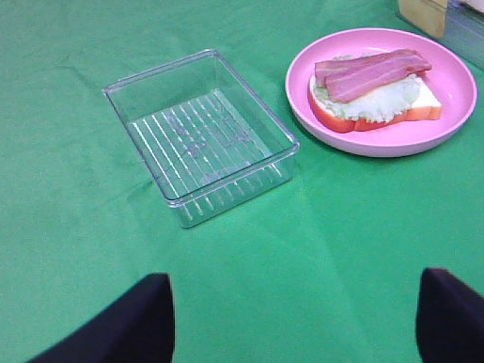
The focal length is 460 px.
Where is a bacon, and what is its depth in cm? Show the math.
Position in the image: (348, 79)
Endpoints: (318, 84), (430, 66)
Apparent size = √((430 − 318)² + (84 − 66)²) = 113 px
True size ≈ 13.3 cm
Depth = focal length × true size ÷ apparent size = 460 × 13.3 ÷ 113 = 54.1 cm
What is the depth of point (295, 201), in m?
0.46
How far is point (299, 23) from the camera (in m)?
0.67
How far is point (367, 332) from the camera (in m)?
0.37
